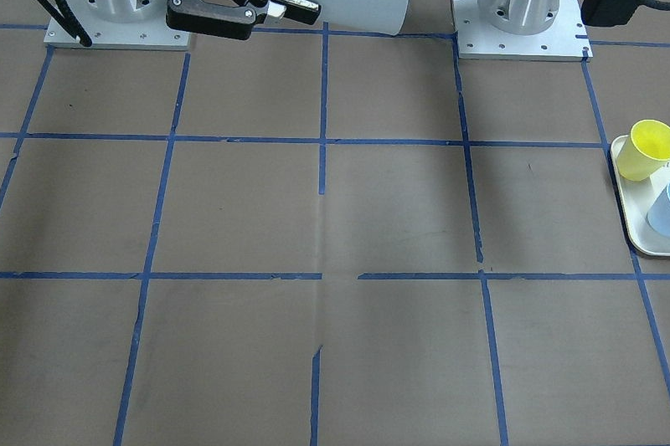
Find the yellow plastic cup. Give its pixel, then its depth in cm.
(649, 146), 94.5 cm
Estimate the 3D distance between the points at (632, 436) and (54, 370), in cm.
76.4
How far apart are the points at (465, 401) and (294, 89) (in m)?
0.58
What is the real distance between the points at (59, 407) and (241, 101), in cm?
53.1
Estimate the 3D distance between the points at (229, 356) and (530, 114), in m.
0.64
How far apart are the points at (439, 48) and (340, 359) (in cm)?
59.8
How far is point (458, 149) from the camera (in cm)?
97.7
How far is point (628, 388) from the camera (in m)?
0.80
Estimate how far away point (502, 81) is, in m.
1.05
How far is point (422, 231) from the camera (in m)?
0.90
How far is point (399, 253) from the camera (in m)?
0.87
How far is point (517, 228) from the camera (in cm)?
90.6
